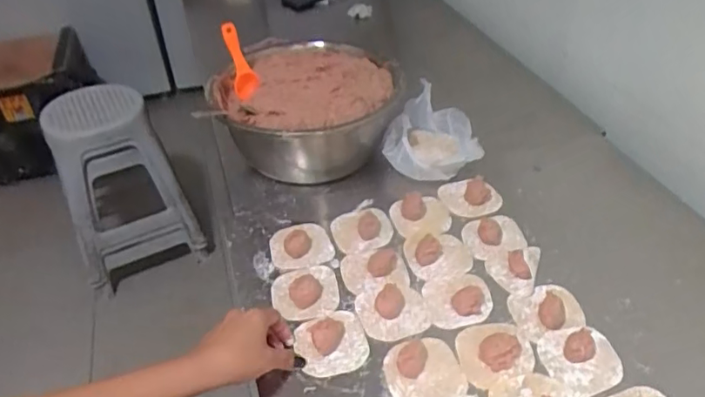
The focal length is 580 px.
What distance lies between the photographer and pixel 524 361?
0.60 meters

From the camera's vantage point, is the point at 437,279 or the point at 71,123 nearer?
the point at 437,279

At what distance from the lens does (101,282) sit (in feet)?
5.69

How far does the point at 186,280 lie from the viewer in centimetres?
189.2

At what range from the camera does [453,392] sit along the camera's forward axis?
57.0cm

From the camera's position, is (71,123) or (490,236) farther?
(71,123)

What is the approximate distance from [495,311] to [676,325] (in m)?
0.19

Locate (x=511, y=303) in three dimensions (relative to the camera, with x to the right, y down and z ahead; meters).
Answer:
(0.183, 0.121, 0.662)

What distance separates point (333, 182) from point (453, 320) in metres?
0.30

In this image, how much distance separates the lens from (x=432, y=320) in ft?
2.11

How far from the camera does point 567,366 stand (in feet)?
1.93

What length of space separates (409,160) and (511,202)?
152 mm

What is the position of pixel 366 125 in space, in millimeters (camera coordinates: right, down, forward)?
(19, -96, 763)

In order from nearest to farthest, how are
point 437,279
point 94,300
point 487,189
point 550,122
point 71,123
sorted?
1. point 437,279
2. point 487,189
3. point 550,122
4. point 71,123
5. point 94,300

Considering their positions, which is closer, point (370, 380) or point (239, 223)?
point (370, 380)

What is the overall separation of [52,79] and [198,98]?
64.0 cm

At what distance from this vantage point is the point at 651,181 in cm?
83.7

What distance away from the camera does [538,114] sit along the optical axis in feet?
3.21

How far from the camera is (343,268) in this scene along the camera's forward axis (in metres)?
0.72

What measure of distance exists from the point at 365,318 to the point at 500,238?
0.21 metres

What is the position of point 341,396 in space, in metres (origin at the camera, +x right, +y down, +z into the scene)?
(-0.011, 0.199, 0.579)

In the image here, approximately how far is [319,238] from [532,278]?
271mm

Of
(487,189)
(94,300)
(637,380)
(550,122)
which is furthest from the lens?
(94,300)
